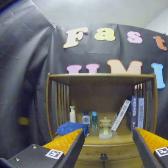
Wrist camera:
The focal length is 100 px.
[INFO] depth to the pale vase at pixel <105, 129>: 0.469 m
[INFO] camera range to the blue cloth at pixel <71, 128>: 0.487 m
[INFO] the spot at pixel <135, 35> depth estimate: 0.935 m
